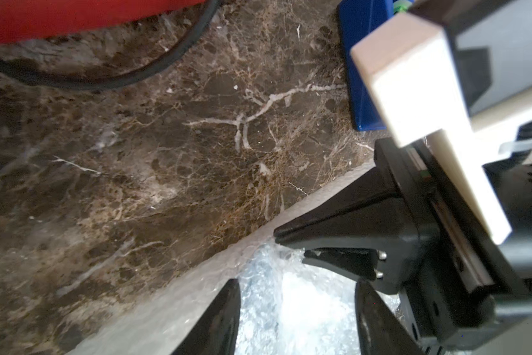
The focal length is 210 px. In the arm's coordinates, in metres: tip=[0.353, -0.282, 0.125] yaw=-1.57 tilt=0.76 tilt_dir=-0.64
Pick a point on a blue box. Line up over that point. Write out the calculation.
Blue box: pixel (366, 7)
Where the gripper would land: (236, 242)
Error right in the picture ≈ 0.121 m
Error up in the picture ≈ 0.229 m
Picture right, in the arm's axes = (cos(yaw), sin(yaw)) = (cos(-1.57), sin(-1.57)) = (0.001, -1.000)
Picture up, in the arm's axes = (-sin(yaw), cos(yaw)) = (1.000, 0.001)
Move = error right × picture right + error up × picture up = 0.121 × (0.001, -1.000) + 0.229 × (1.000, 0.001) = (0.229, -0.121) m
New position = tip + move = (0.353, -0.282) + (0.229, -0.121) = (0.582, -0.403) m
Length of the move = √(0.229² + (-0.121)²) = 0.259 m
Lined up before the move (within 0.02 m)? 0.259 ≥ 0.02, so no
